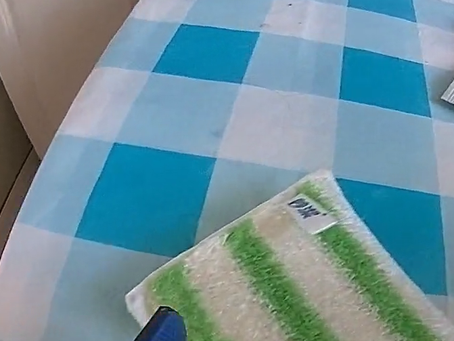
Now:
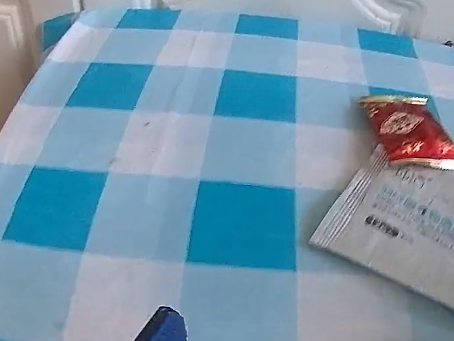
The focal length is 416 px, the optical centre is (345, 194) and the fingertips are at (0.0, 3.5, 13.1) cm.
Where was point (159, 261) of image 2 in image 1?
[315, 95]
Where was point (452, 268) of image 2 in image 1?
out of view
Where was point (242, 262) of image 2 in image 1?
[387, 106]
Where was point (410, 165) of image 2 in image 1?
out of view
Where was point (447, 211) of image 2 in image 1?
out of view
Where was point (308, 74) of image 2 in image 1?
out of view
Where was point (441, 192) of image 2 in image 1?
out of view
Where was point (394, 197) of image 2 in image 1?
out of view
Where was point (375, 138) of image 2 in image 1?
out of view
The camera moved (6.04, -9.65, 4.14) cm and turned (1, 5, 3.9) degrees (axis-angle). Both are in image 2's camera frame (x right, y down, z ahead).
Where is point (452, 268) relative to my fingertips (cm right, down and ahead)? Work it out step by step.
Match in image 1: out of view, so can't triangulate
Estimated depth ≈ 25.8 cm
Right of the camera ≈ 6.9 cm
Down from the camera ≈ 4.8 cm
Offset = (right, down, depth) - fingertips = (6.9, 4.8, 25.8) - (0.0, 3.5, 13.1) = (6.9, 1.3, 12.7) cm
If I closed now, would that point be between the fingertips? no
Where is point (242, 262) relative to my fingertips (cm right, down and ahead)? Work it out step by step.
Match in image 1: (387, 106)
Lens distortion: small
Corrected for the turn = (387, 106) rotated by (-1, -5, -3.9) degrees = (345, 113)
Disparity in y = 113 - 262 = -149 px
Pixels from centre = 113 - 194 = -81 px
Depth = (focal length * move down - pixels from centre * move ahead) / disparity = (416 * (-9.65) - (-81) * 4.14) / (-149) = (-4014.4 - (-335.34)) / (-149) = -3679.06 / (-149) = 24.7 cm
Right of the camera ≈ -6.3 cm
Down from the camera ≈ 4.2 cm
Offset = (right, down, depth) - fingertips = (-6.3, 4.2, 24.7) - (0.0, 3.5, 13.1) = (-6.3, 0.7, 11.6) cm
If I closed now, would that point be between the fingertips? no
